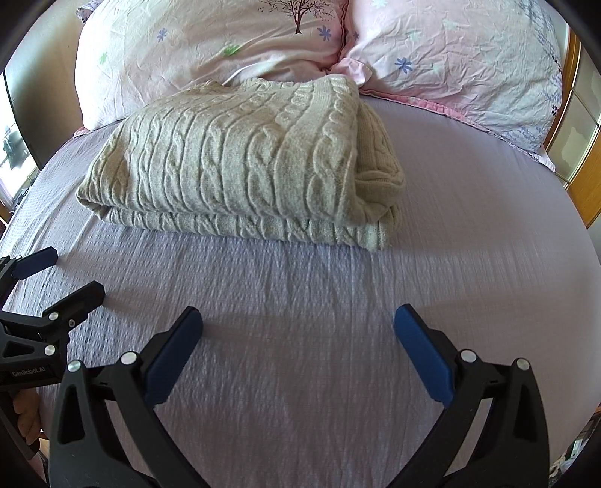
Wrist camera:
Point (318, 61) — depth?
25.4 cm
what is distance between point (449, 197) and point (452, 363)
18.0 cm
How far back from the lens is point (411, 294)?
13.7 cm
Distance from camera to point (452, 363): does it exceed 11 cm? Yes or no?
No
Give an estimate of the distance between point (479, 184) and point (439, 339).
22.2 cm
